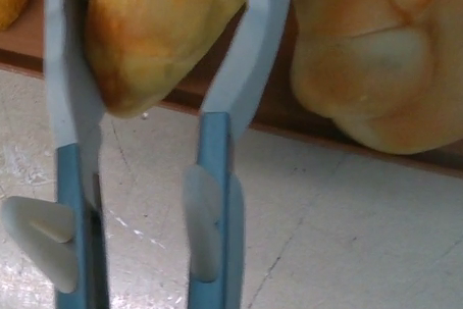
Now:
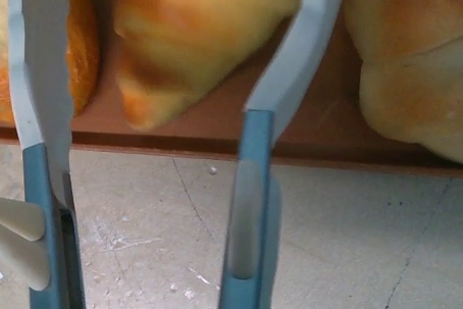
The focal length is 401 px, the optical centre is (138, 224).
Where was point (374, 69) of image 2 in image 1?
[309, 43]
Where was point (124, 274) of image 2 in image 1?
hidden
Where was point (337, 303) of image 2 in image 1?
hidden
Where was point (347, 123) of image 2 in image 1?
[273, 90]
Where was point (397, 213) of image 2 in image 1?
[299, 178]
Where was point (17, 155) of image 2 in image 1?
out of view
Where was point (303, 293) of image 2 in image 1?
hidden
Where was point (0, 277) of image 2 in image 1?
out of view
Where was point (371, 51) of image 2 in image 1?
[309, 25]
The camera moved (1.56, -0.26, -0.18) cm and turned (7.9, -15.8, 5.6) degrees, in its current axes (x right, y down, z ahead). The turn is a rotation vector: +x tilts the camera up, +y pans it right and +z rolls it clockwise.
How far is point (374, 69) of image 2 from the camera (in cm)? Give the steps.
Same point in image 1: (309, 43)
Lens distortion: small
Without the rotation = (309, 43) rotated by (-7.9, 15.8, -5.6) degrees = (426, 60)
Shift in x = 426 - 374 = 52 px
Pixels from centre = 426 - 138 = 288 px
Depth = (focal length · move right - pixels from centre · move ahead) / shift = (401 · 1.56 - 288 · (-0.18)) / 52 = (625.56 - (-51.84)) / 52 = 677.4 / 52 = 13.0 cm
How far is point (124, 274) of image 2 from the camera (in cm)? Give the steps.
Same point in image 1: hidden, so can't triangulate
Estimated depth ≈ 20.5 cm
